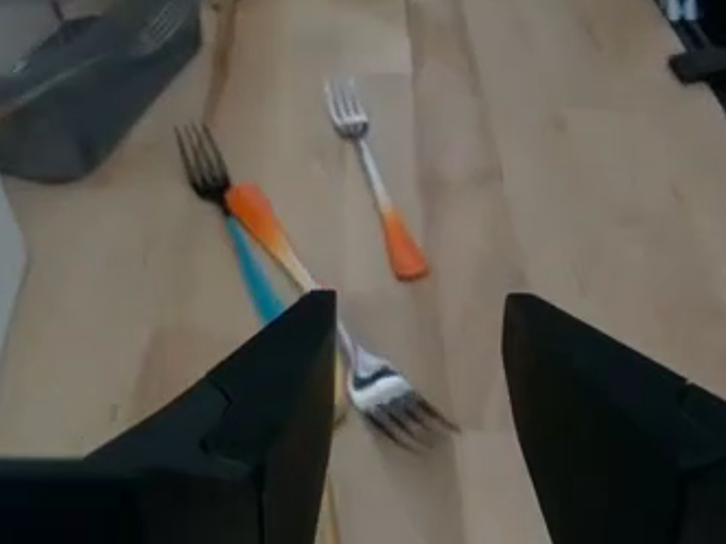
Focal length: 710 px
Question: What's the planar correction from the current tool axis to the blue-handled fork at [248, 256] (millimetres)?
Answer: Left by 75 millimetres and down by 97 millimetres

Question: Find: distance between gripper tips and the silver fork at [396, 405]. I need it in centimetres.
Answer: Around 21.1 centimetres

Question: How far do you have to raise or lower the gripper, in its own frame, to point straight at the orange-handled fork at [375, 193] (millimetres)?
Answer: Down by 75 millimetres

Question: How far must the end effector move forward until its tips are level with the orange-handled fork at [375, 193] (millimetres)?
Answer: Around 289 millimetres

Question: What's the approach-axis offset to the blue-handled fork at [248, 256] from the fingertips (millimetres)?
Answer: Around 248 millimetres

